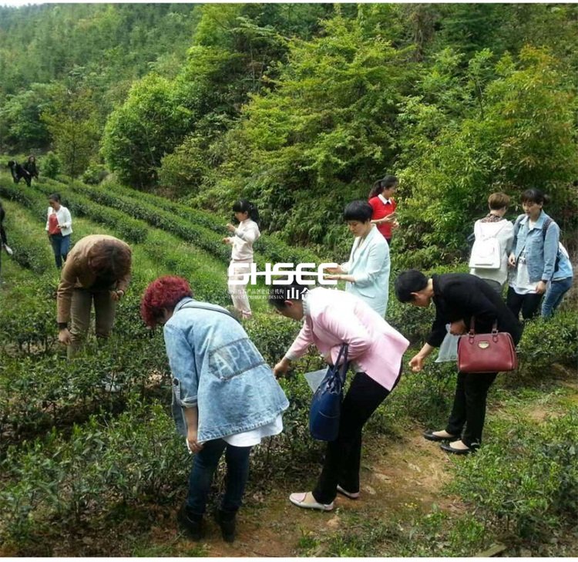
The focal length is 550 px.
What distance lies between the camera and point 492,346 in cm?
316

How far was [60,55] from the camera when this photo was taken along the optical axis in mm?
11148

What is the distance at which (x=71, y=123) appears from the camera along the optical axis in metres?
10.8

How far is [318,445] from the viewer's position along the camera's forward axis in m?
3.37

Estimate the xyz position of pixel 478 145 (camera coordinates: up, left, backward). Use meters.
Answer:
(1.85, -2.58, -7.57)

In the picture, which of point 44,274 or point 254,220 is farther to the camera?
point 44,274

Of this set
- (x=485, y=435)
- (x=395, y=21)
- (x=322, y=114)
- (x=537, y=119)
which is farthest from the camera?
(x=395, y=21)

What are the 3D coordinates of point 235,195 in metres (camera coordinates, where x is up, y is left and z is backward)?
(1.43, 0.90, -9.29)

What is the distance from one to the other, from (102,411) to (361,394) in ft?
4.79

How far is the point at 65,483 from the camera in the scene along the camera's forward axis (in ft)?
8.61

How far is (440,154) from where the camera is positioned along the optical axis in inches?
313

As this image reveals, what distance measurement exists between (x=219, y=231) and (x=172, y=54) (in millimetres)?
3218

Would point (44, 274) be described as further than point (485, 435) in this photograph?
Yes

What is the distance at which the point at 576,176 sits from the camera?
283 inches

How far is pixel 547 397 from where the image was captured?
4598 millimetres

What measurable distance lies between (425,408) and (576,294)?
11.6 ft

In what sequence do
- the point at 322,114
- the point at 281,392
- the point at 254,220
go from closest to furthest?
1. the point at 281,392
2. the point at 254,220
3. the point at 322,114

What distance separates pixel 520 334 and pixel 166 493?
2.19 meters

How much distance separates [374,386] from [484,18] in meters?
10.8

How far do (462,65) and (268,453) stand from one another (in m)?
10.4

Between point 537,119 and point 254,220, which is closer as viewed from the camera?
point 254,220

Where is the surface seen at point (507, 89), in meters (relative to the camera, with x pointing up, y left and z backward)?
(2.68, -3.05, -7.74)

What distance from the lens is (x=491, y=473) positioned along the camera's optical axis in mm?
2719
